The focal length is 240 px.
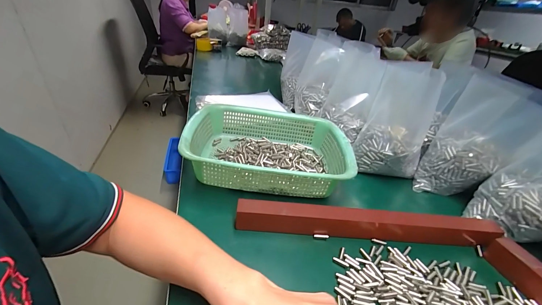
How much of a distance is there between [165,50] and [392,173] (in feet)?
7.066

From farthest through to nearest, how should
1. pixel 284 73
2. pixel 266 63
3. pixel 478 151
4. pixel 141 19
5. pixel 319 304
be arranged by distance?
pixel 141 19, pixel 266 63, pixel 284 73, pixel 478 151, pixel 319 304

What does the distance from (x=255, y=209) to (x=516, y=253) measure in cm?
36.0

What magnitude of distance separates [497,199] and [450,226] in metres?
0.108

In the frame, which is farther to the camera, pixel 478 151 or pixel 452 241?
pixel 478 151

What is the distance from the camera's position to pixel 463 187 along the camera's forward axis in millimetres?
464

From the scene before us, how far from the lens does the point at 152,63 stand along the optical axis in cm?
207.0

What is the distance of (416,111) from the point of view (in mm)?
490

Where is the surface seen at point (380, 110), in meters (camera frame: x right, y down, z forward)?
(0.240, -0.093, 0.531)

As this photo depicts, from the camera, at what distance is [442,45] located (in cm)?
115.5

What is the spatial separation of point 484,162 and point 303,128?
0.342 meters

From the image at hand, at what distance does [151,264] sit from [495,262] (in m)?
0.457

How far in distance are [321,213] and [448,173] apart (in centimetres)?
29.1

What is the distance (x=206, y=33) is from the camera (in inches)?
65.08

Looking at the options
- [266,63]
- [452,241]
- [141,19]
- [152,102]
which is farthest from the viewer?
[152,102]

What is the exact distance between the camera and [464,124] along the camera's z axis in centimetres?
44.6

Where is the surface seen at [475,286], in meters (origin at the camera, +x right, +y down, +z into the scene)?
(0.266, 0.175, 0.314)

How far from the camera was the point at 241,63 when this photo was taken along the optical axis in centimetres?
138.7

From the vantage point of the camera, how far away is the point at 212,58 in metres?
1.332

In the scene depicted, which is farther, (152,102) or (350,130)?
(152,102)

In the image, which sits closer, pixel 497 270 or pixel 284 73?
pixel 497 270

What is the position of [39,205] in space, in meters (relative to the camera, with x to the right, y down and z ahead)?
(-0.188, 0.043, 0.196)

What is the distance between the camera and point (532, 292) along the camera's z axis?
0.308 metres
